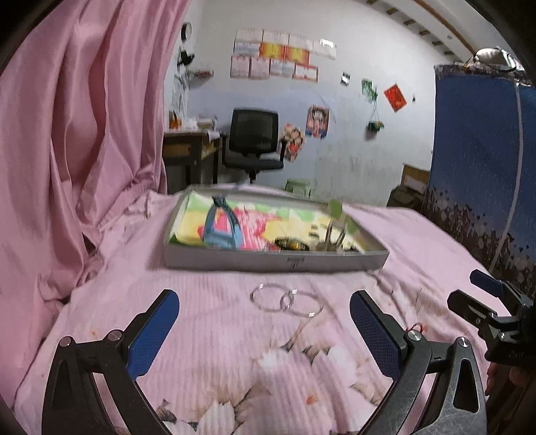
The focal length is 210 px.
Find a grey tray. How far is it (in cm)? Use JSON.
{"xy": [179, 256], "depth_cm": 22.6}
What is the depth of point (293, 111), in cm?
191.6
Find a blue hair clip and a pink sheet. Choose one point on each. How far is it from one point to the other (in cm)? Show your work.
Blue hair clip: pixel (213, 237), depth ≈ 27.8 cm
Pink sheet: pixel (243, 369), depth ≈ 12.2 cm
Gap across the image ≈ 10.5 cm
Depth gap = 27.8 − 12.2 = 15.6 cm
Distance = √(gap across the image² + depth gap²) = √(10.5² + 15.6²) = 18.8 cm
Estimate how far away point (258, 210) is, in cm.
44.7
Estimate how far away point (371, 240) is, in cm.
36.0
